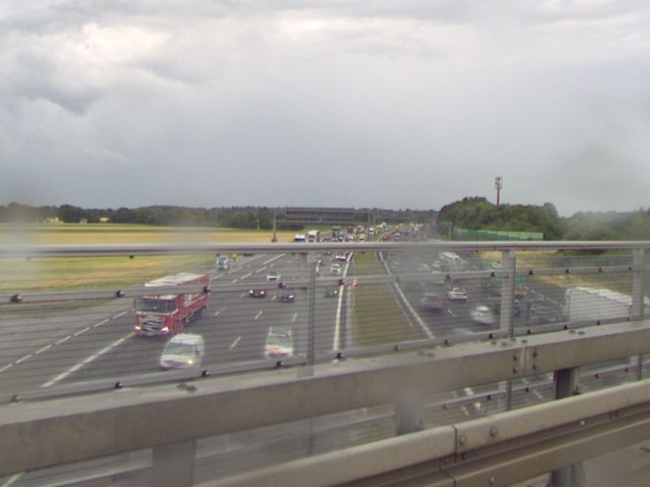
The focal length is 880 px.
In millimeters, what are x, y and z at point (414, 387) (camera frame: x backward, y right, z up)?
(-44182, 4283, -6829)

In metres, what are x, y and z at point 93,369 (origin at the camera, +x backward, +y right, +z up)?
(-48.80, -13.13, -6.89)

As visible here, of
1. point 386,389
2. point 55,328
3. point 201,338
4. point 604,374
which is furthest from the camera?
point 201,338

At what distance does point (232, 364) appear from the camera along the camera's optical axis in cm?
5359

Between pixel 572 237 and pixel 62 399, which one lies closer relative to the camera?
pixel 572 237

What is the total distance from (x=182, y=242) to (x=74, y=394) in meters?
40.7

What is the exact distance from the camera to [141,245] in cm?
396

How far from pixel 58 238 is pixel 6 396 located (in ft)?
133

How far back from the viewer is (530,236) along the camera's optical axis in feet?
20.7

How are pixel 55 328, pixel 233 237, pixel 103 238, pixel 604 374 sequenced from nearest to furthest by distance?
1. pixel 55 328
2. pixel 103 238
3. pixel 233 237
4. pixel 604 374

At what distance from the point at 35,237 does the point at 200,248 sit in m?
0.92

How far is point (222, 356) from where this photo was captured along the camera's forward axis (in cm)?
5607

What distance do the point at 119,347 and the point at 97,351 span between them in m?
2.00

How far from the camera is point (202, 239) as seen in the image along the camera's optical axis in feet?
13.8

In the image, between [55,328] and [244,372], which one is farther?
[244,372]

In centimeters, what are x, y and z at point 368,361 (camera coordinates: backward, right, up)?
(-5150, 239, -657)

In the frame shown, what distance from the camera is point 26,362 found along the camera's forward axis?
162 ft

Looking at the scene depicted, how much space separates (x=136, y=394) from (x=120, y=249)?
3477 centimetres

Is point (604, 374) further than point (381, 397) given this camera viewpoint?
No

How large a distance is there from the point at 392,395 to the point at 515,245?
37.2 m

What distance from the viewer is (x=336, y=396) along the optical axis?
46135 mm

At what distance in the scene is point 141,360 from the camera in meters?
52.8

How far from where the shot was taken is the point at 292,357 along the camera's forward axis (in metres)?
54.0
